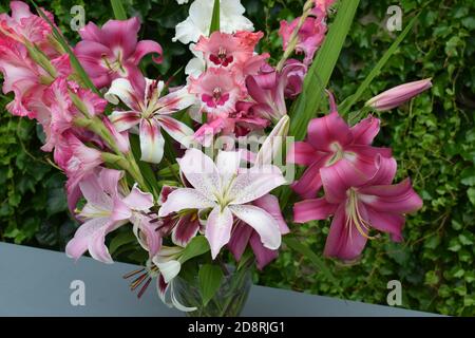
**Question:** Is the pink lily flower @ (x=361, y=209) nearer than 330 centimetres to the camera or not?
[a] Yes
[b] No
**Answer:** a

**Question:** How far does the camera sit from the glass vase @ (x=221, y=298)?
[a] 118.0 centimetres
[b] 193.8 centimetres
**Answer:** b

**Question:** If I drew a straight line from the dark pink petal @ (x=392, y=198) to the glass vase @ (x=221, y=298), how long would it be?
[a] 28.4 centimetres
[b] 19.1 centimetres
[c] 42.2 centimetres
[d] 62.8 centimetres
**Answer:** c

